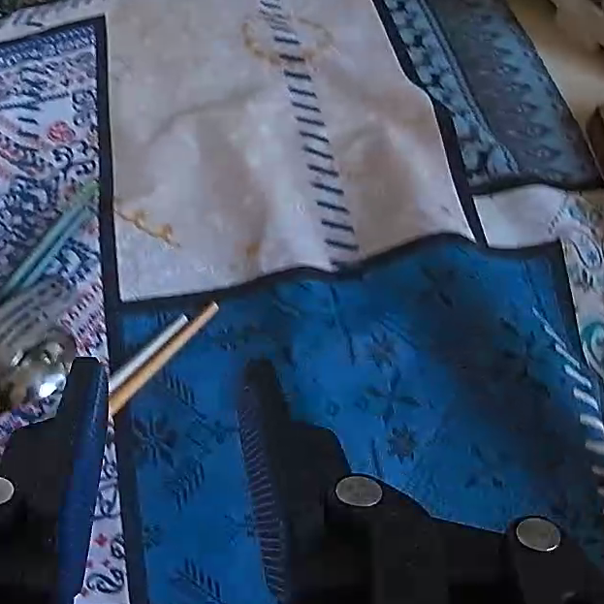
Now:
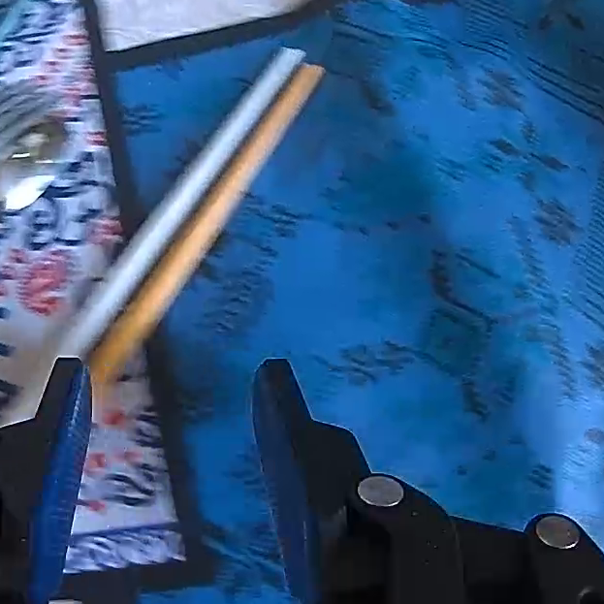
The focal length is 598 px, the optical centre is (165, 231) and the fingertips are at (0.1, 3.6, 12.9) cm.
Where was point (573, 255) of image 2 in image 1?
[413, 464]
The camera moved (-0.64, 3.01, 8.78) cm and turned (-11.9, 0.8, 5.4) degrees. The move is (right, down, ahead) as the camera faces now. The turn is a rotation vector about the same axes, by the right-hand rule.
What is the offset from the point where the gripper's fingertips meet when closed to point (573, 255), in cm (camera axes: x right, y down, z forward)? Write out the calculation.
Same point in image 1: (413, 464)
Lens distortion: too large to triangulate
Depth ~ 12.3 cm
Right of the camera ~ 10.1 cm
Down from the camera ~ 0.6 cm
Offset = (right, down, depth) - fingertips = (10.1, 0.6, 12.3) - (0.1, 3.6, 12.9) = (10.0, -3.0, -0.6) cm
Would the fingertips close on that exact spot? no
